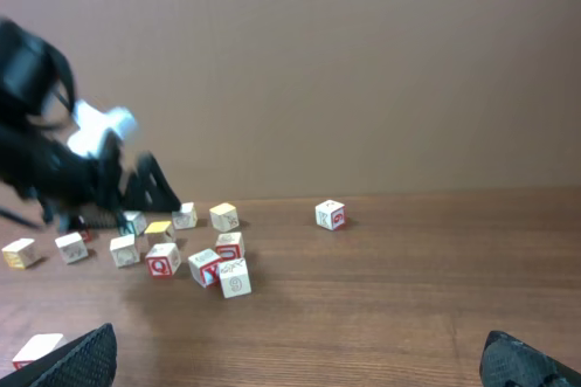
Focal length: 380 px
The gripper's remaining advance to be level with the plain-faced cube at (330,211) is 0.402m.
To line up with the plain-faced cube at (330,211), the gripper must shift right.
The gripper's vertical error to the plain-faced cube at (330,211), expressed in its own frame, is 0.147m down.
